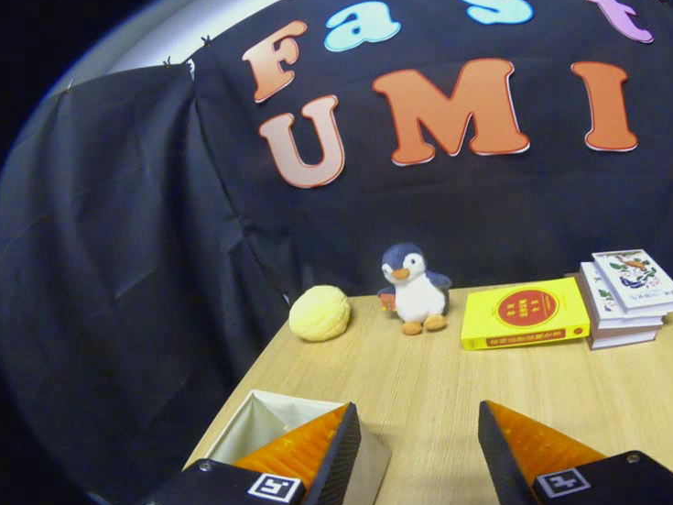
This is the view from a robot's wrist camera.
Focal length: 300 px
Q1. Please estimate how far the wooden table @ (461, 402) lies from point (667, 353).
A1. 425 millimeters

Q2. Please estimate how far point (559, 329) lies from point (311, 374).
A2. 549 millimeters

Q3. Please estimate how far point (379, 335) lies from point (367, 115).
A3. 664 millimeters

